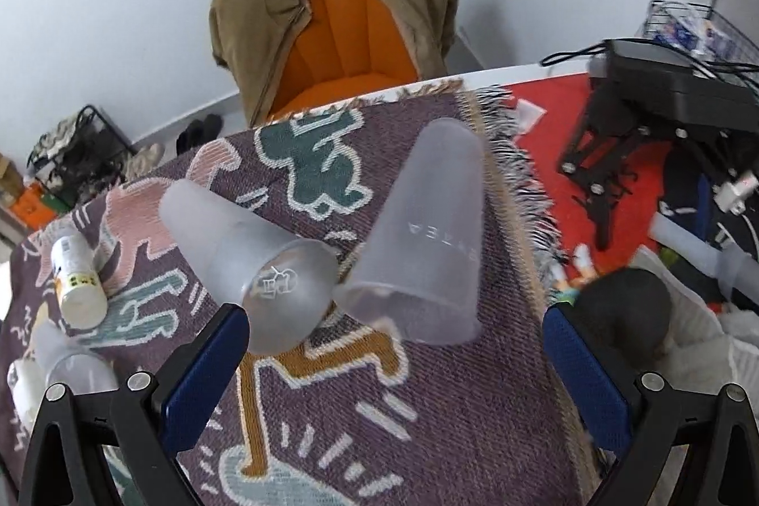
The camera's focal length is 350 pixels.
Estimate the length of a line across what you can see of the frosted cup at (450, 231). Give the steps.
Real size ~ 13.3 cm
Edges: (393, 336), (483, 171)
Size in the image = sqrt((483 - 393)**2 + (336 - 171)**2) = 188 px
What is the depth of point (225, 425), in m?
0.21
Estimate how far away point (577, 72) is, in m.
0.35
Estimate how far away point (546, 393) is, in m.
0.18
